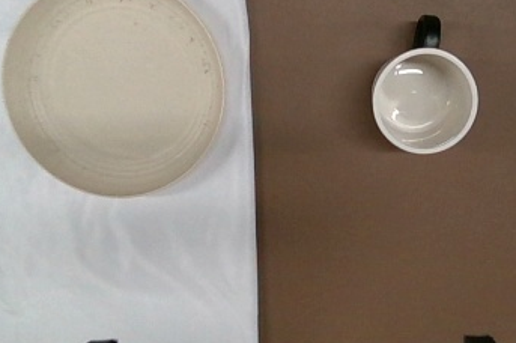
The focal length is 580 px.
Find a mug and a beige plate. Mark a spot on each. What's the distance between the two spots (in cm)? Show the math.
Mug: pixel (424, 89), depth ≈ 60.3 cm
Beige plate: pixel (110, 69), depth ≈ 60.0 cm
Gap across the image ≈ 32.5 cm
Depth gap = 60.3 - 60.0 = 0.3 cm
Straight-line distance = √(gap across the image² + depth gap²) = √(32.5² + 0.3²) = 32.5 cm
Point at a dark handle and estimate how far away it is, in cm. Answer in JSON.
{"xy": [427, 27], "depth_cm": 55.8}
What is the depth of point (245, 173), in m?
0.62
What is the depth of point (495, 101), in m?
0.61
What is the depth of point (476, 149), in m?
0.62
